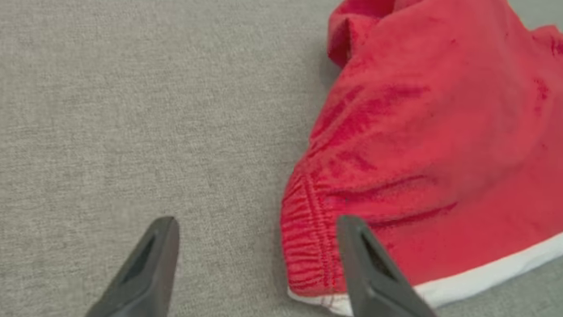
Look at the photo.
Quick one: depth of pixel <383, 109>?
=> 155 mm.
Depth check: which is nearer the camera, pixel <311, 116> or pixel <25, 275>?
=> Pixel <25, 275>.
Quick one: pixel <64, 175> or pixel <133, 49>, which is farther out from the camera?
=> Pixel <133, 49>.
How far into the scene is pixel <223, 155>, counting from the camera?
=> 194 mm.
